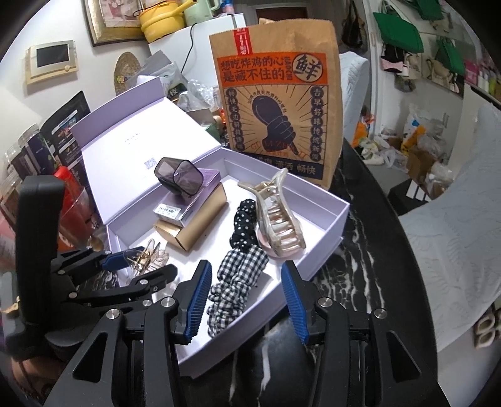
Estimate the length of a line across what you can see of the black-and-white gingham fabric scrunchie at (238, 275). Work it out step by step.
True span ~ 3.9 cm
Edges: (220, 264), (259, 277)
Apparent span = sqrt((259 - 220)**2 + (277 - 264)**2) = 41 px
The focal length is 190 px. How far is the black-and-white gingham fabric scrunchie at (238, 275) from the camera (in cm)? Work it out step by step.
Depth = focal length * true span / apparent span = 190 * 3.9 / 41 = 18.1 cm
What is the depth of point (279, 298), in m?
0.15
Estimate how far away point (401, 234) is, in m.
0.19
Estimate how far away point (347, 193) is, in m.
0.26
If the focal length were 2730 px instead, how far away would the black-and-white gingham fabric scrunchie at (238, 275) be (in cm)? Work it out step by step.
Depth = focal length * true span / apparent span = 2730 * 3.9 / 41 = 259.7 cm
